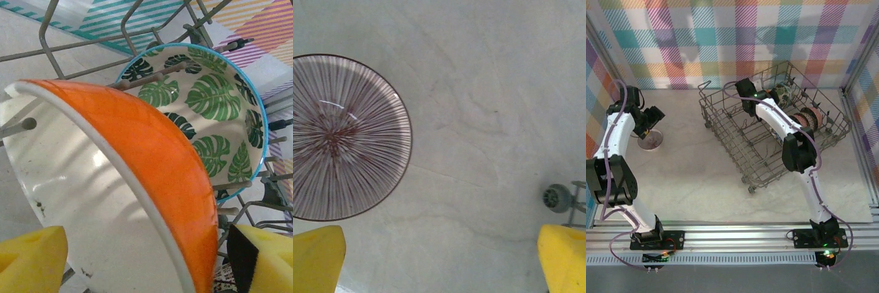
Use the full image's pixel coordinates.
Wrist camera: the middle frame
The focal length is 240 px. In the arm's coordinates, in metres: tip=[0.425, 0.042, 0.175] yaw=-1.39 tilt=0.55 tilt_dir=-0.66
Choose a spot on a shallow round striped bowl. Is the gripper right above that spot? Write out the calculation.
Shallow round striped bowl: at (326, 138)
Where the gripper would land: (374, 170)
Offset right in the image ~ -0.041 m
Offset up in the image ~ 0.033 m
Image right, in the arm's axes = (cos(yaw), sin(yaw)) = (cos(-1.39), sin(-1.39)) = (0.180, -0.984)
Image up, in the arm's axes = (-sin(yaw), cos(yaw)) = (0.984, 0.180)
Move = offset right * image right + offset up * image up = -0.041 * (0.180, -0.984) + 0.033 * (0.984, 0.180) = (0.025, 0.046) m
Target = tip + move = (0.425, 0.042) + (0.025, 0.046) = (0.450, 0.088) m
Distance to move = sqrt(0.025**2 + 0.046**2) = 0.052 m
Lined up (within 0.02 m)? 0.052 >= 0.02, so no
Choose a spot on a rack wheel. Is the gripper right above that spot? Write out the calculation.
Rack wheel: at (556, 198)
Where the gripper would land: (374, 170)
Offset right in the image ~ 0.210 m
Offset up in the image ~ -0.048 m
Image right, in the arm's axes = (cos(yaw), sin(yaw)) = (cos(-1.39), sin(-1.39)) = (0.180, -0.984)
Image up, in the arm's axes = (-sin(yaw), cos(yaw)) = (0.984, 0.180)
Move = offset right * image right + offset up * image up = 0.210 * (0.180, -0.984) + (-0.048) * (0.984, 0.180) = (-0.009, -0.215) m
Target = tip + move = (0.425, 0.042) + (-0.009, -0.215) = (0.416, -0.173) m
Distance to move = sqrt((-0.009)**2 + (-0.215)**2) = 0.215 m
Lined up (within 0.02 m)? 0.215 >= 0.02, so no
